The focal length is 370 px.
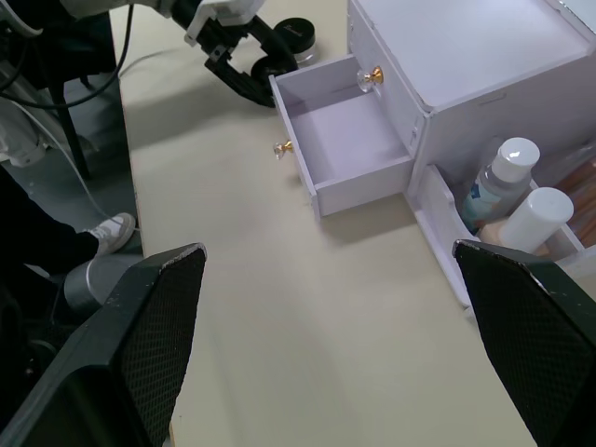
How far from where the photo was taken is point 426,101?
0.249 m

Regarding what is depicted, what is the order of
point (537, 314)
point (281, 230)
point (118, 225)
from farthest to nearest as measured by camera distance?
point (118, 225) > point (281, 230) > point (537, 314)

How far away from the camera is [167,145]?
42.0 cm

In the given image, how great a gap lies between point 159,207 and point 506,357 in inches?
14.23

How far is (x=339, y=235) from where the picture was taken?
344mm

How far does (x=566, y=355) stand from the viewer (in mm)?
62

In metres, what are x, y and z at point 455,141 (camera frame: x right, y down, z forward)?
(0.120, -0.060, 0.275)

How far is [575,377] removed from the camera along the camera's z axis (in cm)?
6.1

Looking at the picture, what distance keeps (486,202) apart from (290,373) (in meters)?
0.200

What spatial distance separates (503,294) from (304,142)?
0.320m

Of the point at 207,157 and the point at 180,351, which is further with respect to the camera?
the point at 207,157

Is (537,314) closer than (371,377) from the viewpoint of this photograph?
Yes

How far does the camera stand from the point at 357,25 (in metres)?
0.322

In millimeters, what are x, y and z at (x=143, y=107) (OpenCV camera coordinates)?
(-193, -141, 453)

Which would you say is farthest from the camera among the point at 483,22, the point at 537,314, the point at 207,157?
the point at 207,157

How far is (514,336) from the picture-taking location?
0.076m

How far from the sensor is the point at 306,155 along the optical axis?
0.375m

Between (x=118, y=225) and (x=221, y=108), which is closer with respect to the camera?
(x=221, y=108)

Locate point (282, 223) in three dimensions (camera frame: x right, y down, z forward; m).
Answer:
(-0.015, 0.003, 0.356)

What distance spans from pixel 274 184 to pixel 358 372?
194mm

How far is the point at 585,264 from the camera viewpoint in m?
0.235

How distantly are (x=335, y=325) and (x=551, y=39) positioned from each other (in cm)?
26.9

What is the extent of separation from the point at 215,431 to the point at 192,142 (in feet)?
0.961
